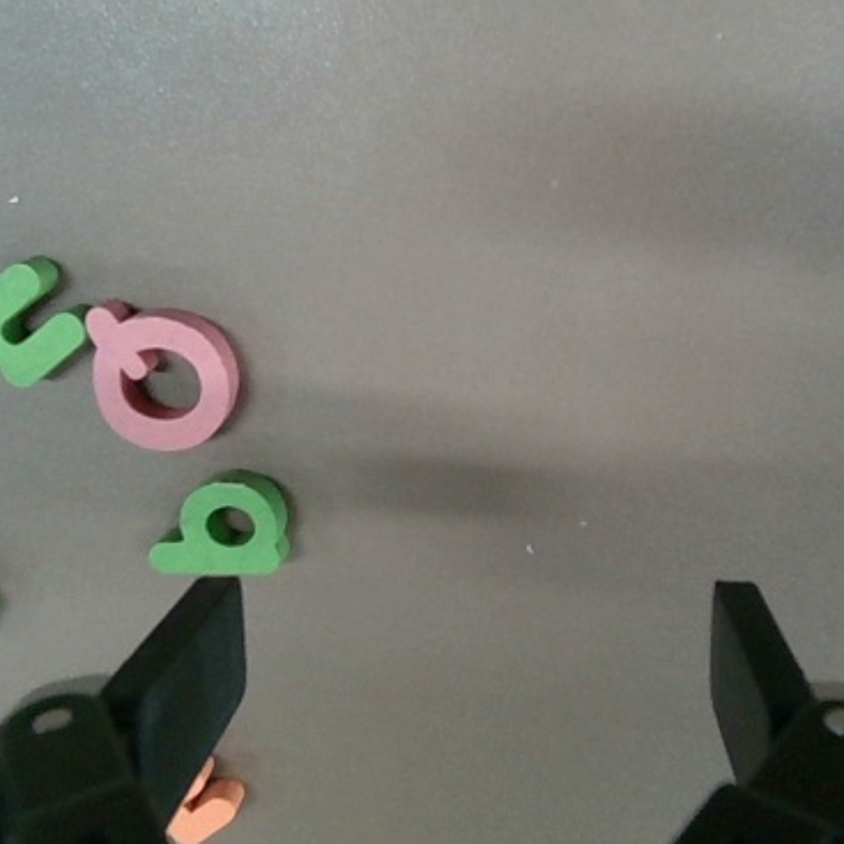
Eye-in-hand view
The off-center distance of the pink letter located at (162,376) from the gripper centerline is eight centimetres to the left.
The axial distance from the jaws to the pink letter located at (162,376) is five centimetres.
